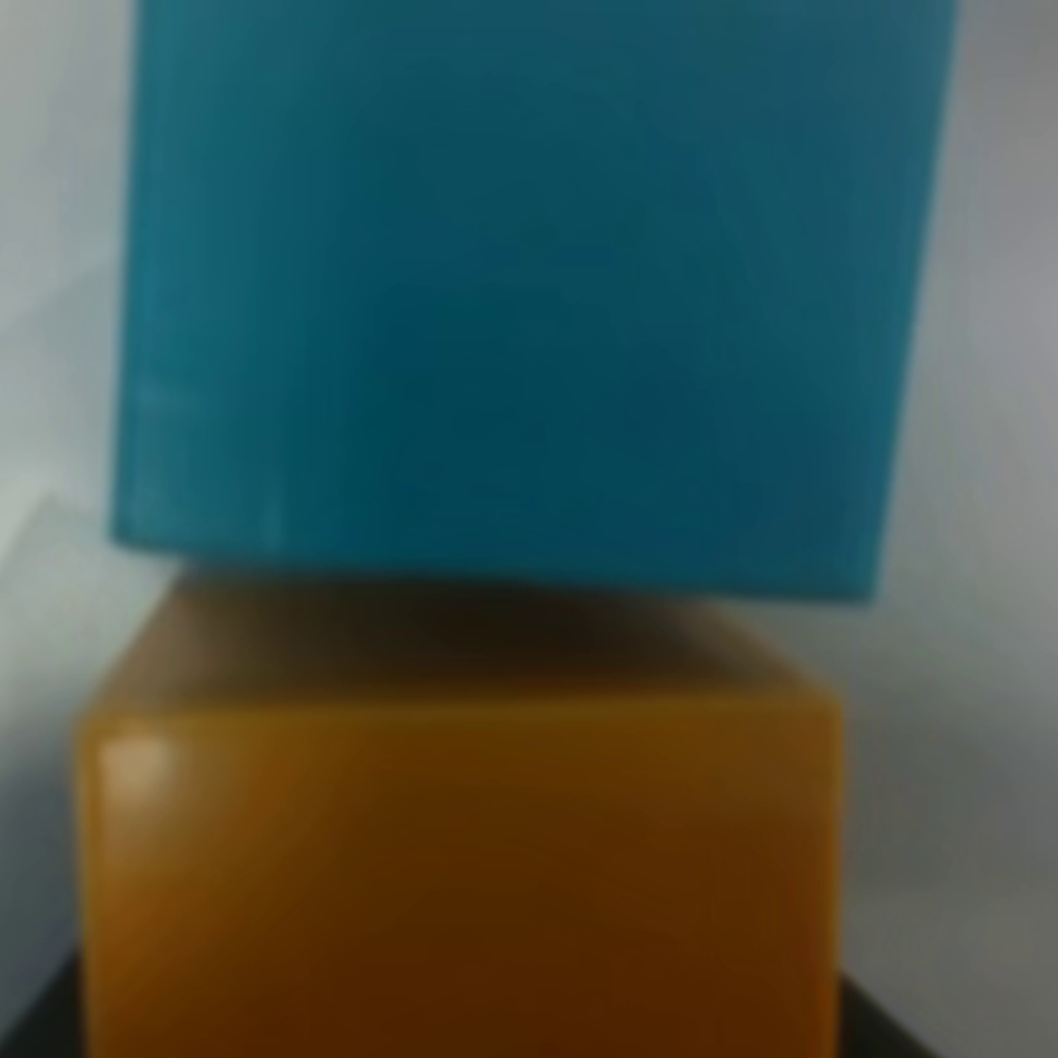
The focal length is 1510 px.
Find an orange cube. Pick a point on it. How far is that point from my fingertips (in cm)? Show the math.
Where the fingertips would meet: pixel (413, 1001), depth ≈ 12.0 cm
Orange cube: pixel (461, 953), depth ≈ 8.4 cm
Forward = object depth - fingertip depth = 8.4 - 12.0 = -3.6 cm
Right of the fingertips ≈ 0.1 cm
Down from the fingertips ≈ -1.2 cm
Total distance = √(forward² + right² + down²) = √((-3.6)² + 0.1² + (-1.2)²) = 3.8 cm
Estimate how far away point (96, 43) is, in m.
0.123
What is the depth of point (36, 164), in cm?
12.4
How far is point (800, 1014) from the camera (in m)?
0.086
